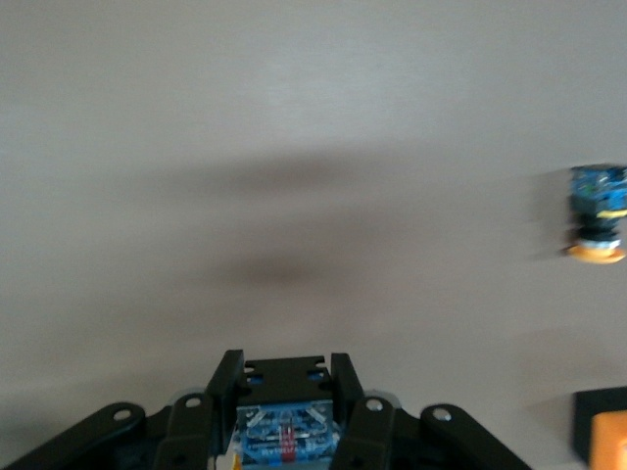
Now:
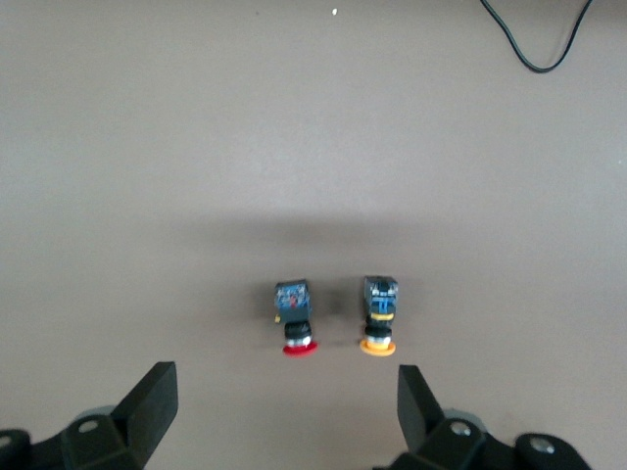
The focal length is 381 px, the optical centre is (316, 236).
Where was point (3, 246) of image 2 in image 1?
[107, 194]
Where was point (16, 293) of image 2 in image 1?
[133, 250]
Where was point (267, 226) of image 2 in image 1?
[444, 118]
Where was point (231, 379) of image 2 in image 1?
[406, 317]
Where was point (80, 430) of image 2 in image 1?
on the gripper
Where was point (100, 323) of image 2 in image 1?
[241, 273]
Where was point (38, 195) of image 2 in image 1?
[139, 119]
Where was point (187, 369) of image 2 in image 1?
[353, 313]
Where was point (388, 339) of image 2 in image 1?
[615, 243]
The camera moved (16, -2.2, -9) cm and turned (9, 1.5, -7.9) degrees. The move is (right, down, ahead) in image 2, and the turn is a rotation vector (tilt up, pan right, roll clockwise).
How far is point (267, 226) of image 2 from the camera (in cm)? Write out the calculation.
In image 1: (444, 118)
Lens distortion: small
Corrected for the turn = (444, 118) rotated by (-9, -1.5, 7.9) degrees = (440, 199)
Shift in x = 440 - 267 = 173 px
Pixels from centre = 440 - 316 = 124 px
Depth = (focal length * move right - pixels from centre * move ahead) / shift = (381 * 16 - 124 * (-9)) / 173 = (6096 - (-1116)) / 173 = 7212 / 173 = 41.7 cm
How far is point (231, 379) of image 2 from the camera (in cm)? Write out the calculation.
In image 1: (406, 317)
Lens distortion: small
Corrected for the turn = (406, 317) rotated by (-9, -1.5, 7.9) degrees = (383, 393)
Shift in x = 383 - 231 = 152 px
Pixels from centre = 383 - 316 = 67 px
Depth = (focal length * move right - pixels from centre * move ahead) / shift = (381 * 16 - 67 * (-9)) / 152 = (6096 - (-603)) / 152 = 6699 / 152 = 44.1 cm
